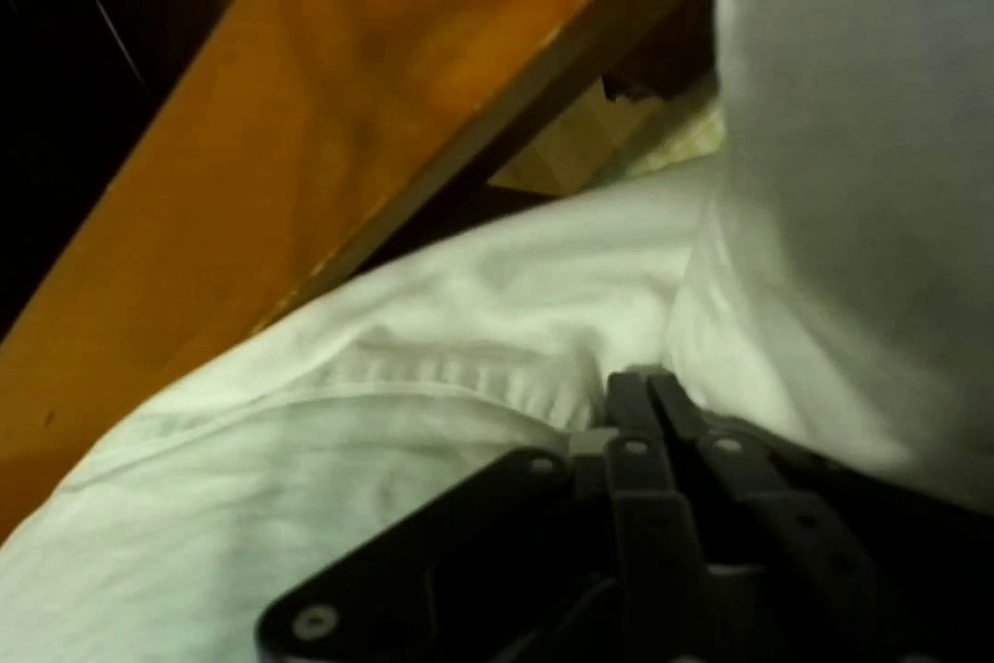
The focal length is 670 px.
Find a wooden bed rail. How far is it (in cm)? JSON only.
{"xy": [237, 185], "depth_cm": 16.7}
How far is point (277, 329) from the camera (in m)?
0.17
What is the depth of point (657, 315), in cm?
15.6
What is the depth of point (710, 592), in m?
0.08
